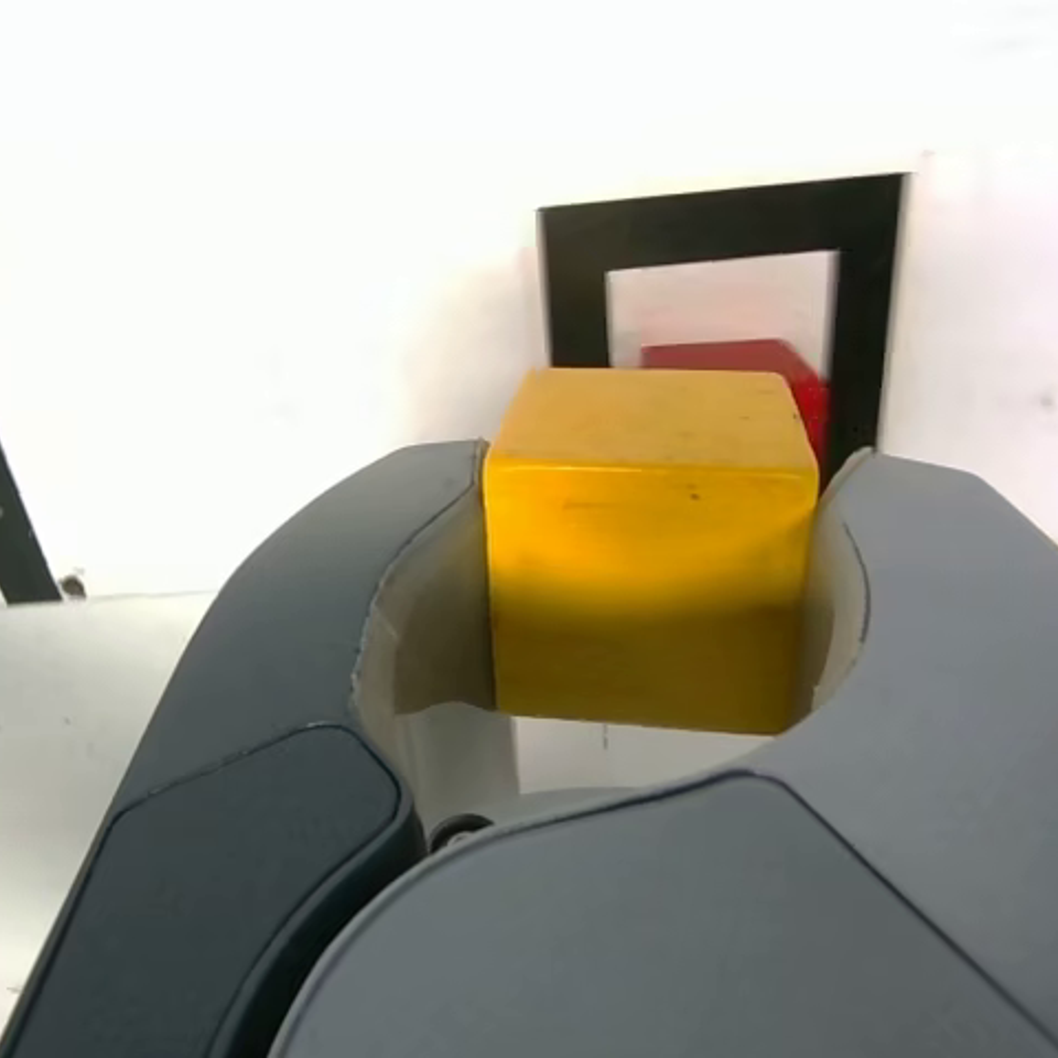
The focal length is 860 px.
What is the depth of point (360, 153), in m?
0.224
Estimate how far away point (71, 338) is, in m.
0.248
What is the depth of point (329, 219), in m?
0.232
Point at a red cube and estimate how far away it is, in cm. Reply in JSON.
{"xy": [724, 355], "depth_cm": 23.7}
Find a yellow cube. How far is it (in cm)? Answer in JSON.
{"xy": [651, 545], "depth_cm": 10.4}
